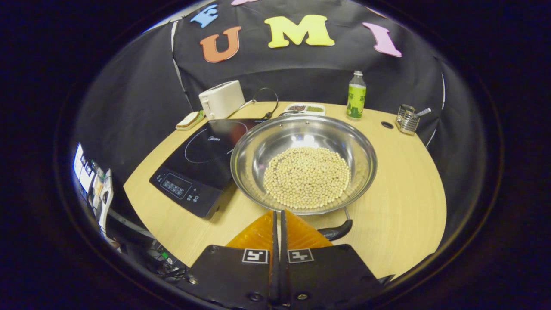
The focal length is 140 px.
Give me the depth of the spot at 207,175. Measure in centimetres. 26.7 centimetres.
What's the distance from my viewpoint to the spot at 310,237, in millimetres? 91 millimetres.
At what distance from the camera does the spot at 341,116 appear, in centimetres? 48.1 centimetres.
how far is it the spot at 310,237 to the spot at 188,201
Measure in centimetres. 23.5 centimetres.
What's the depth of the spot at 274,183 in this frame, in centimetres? 28.0 centimetres.
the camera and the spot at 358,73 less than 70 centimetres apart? Yes.
